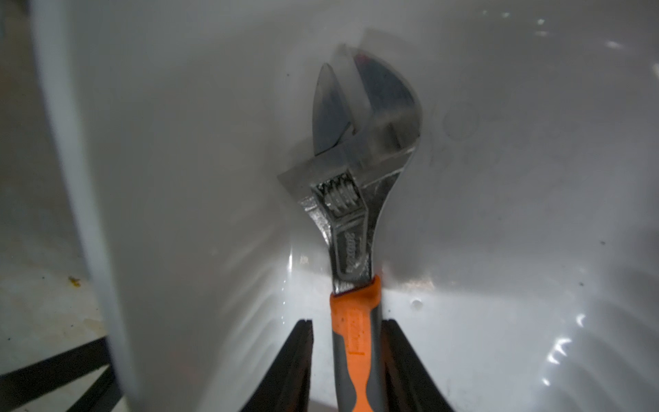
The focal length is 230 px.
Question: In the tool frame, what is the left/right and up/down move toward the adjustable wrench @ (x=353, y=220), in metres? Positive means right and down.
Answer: [0.01, -0.04]

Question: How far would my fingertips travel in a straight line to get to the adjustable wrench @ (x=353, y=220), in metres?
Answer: 0.04

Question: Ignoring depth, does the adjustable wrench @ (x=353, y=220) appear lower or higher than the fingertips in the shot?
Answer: higher

